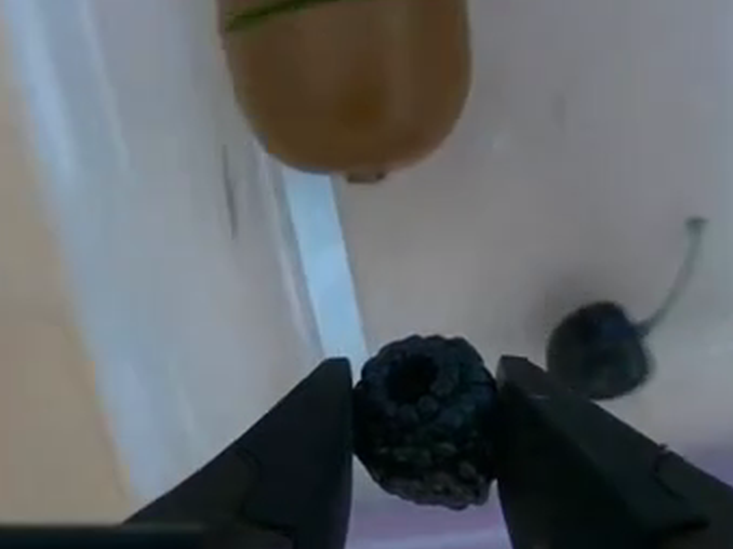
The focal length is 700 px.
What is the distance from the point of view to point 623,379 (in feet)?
0.607

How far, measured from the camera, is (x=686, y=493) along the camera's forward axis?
0.066 meters

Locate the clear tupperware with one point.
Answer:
[89, 223]

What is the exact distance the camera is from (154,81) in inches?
6.90

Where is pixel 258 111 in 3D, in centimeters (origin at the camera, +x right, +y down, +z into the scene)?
(-2.2, -3.3, 13.9)

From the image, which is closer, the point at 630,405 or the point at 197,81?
the point at 197,81

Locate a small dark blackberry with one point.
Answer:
(424, 413)

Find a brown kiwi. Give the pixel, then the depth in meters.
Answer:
(344, 18), 0.129 meters

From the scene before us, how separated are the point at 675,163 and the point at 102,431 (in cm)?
17.4

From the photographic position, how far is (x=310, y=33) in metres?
0.130

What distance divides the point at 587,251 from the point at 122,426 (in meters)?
0.139

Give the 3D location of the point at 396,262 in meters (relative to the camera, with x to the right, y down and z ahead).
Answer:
(0.008, -0.003, 0.187)

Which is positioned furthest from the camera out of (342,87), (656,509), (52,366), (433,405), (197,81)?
(52,366)

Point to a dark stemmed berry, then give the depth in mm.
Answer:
(597, 344), 182 mm

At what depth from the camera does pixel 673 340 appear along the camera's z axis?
193 mm

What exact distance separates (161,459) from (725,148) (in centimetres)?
17.6

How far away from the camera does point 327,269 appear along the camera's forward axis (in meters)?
0.188

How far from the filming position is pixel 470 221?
18.4 cm

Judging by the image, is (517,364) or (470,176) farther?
(470,176)

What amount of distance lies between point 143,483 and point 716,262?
0.172 m

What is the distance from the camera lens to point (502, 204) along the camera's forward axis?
0.601 feet
